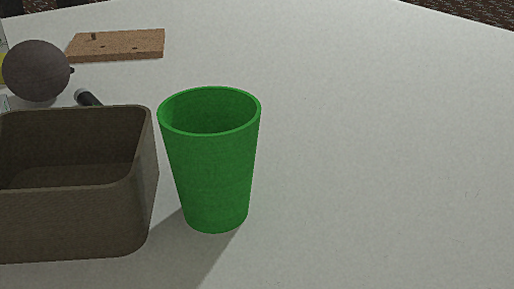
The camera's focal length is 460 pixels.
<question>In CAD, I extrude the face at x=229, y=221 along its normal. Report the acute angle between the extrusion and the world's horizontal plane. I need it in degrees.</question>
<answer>7°</answer>
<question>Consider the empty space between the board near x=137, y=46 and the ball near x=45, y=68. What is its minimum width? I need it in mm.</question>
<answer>68mm</answer>
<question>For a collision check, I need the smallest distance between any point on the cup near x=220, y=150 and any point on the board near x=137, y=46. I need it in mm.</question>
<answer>290mm</answer>
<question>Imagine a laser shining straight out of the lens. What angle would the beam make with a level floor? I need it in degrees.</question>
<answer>33°</answer>
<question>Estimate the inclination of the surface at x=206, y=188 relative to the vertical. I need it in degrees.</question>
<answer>7°</answer>
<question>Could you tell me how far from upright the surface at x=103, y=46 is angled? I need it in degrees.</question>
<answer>90°</answer>
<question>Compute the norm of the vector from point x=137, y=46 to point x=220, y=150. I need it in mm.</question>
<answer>385mm</answer>
